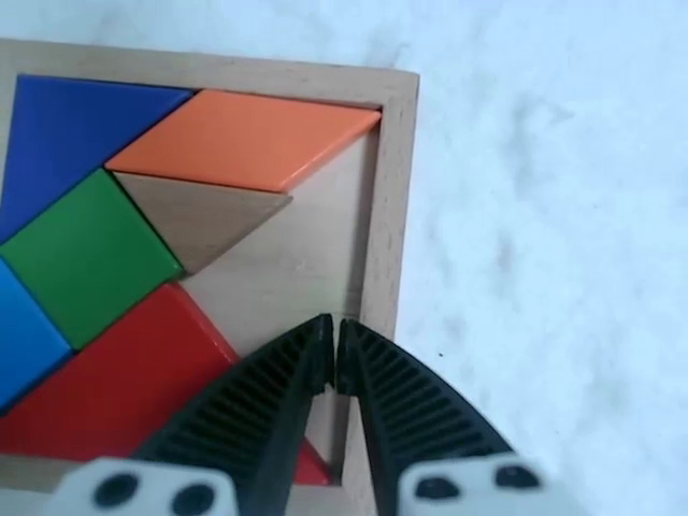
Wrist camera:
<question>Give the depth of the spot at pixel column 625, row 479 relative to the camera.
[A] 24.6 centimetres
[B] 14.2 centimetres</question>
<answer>B</answer>
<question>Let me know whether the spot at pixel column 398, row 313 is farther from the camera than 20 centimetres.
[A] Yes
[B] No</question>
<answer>B</answer>
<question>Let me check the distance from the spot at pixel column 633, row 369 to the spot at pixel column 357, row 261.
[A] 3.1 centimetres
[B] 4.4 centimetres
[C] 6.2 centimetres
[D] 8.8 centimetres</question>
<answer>D</answer>
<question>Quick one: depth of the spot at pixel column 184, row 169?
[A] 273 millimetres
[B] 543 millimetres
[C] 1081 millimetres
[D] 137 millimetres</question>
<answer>D</answer>
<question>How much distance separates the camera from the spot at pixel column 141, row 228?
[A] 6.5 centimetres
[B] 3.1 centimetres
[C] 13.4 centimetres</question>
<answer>C</answer>
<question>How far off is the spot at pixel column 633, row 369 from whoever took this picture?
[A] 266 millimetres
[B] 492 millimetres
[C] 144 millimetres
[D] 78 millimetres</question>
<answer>C</answer>
